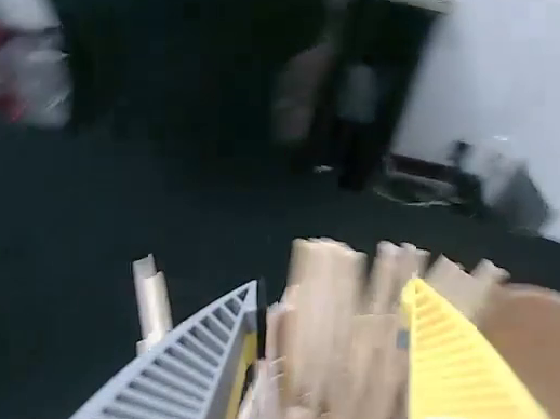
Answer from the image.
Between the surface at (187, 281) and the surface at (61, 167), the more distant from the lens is the surface at (61, 167).
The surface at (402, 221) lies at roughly 47.4 centimeters from the camera.
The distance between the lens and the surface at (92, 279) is 36.7 centimeters.
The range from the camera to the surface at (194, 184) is 45.8 centimeters.
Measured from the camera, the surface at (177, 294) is 37.0 centimeters away.
